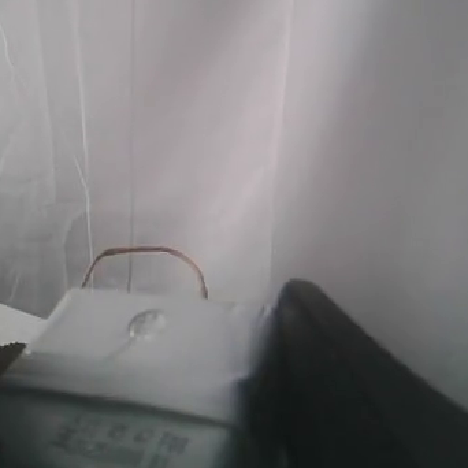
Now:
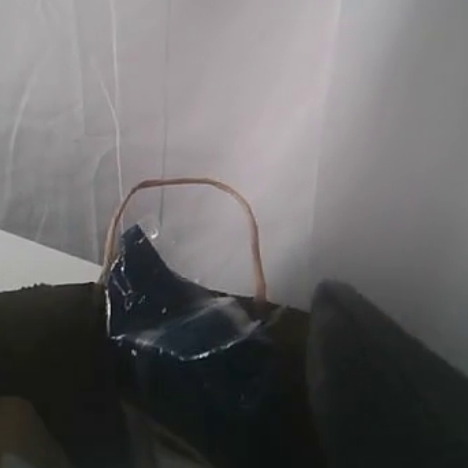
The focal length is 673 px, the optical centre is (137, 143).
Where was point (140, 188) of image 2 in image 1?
[104, 255]
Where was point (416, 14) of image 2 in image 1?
[349, 97]
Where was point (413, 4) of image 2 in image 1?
[346, 89]
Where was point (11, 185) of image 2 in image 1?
out of view
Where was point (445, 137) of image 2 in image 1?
[380, 205]
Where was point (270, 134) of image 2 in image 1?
[227, 201]
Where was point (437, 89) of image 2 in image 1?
[370, 162]
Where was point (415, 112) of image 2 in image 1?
[353, 183]
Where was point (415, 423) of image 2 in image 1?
on the gripper
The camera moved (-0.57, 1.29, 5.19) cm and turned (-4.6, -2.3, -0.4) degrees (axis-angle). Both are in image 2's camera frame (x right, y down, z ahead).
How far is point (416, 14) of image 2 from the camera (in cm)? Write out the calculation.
Match in image 1: (349, 97)
Lens distortion: small
Without the rotation = (349, 97) rotated by (4.6, 2.3, 0.4) degrees = (382, 43)
Disparity in x = 382 − 416 = -34 px
Pixels from centre = 382 − 137 = 245 px
Depth = (focal length × move right − pixels from centre × move ahead) / disparity = (673 × (-0.57) − 245 × 5.19) / (-34) = (-383.61 − 1271.55) / (-34) = -1655.16 / (-34) = 48.7 cm
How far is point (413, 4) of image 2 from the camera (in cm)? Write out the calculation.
Match in image 1: (346, 89)
Lens distortion: small
Without the rotation = (346, 89) rotated by (4.6, 2.3, 0.4) degrees = (379, 35)
Disparity in x = 379 − 413 = -34 px
Pixels from centre = 379 − 137 = 242 px
Depth = (focal length × move right − pixels from centre × move ahead) / disparity = (673 × (-0.57) − 242 × 5.19) / (-34) = (-383.61 − 1255.98) / (-34) = -1639.59 / (-34) = 48.2 cm
